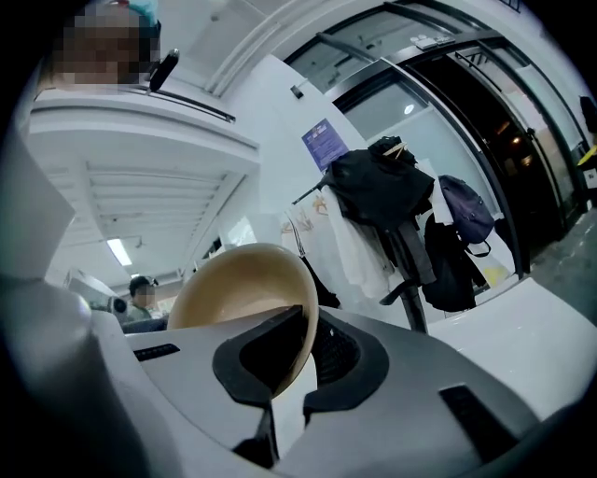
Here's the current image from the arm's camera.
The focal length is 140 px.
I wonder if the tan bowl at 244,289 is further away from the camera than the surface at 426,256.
No
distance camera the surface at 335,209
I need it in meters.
0.757 m
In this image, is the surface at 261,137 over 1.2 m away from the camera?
Yes
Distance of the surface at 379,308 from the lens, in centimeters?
101.5 cm
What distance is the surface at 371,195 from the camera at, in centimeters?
60.6 cm
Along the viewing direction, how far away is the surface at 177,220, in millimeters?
2044 mm
